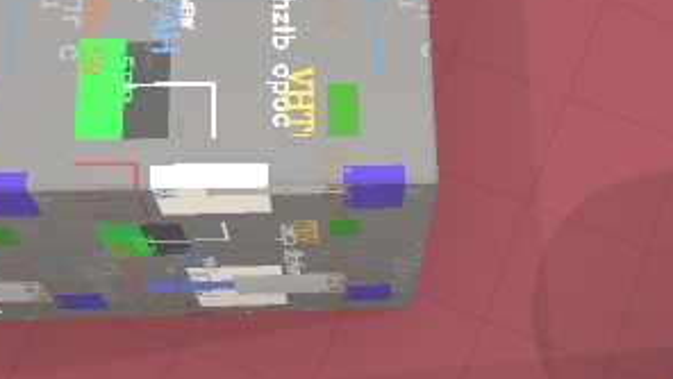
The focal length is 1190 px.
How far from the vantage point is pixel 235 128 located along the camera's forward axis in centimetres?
22.0

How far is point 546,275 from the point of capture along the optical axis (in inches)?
11.91

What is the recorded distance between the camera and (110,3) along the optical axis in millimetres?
230

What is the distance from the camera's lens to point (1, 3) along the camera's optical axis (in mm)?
230

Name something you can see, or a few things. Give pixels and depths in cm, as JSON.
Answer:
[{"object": "box", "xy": [121, 48], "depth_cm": 22.6}]

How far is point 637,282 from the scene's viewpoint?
0.302 metres

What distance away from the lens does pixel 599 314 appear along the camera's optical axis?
0.980 feet

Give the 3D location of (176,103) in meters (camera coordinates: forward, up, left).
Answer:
(0.222, 0.016, 0.029)

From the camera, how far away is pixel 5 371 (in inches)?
11.63

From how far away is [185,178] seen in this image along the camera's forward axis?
0.712ft
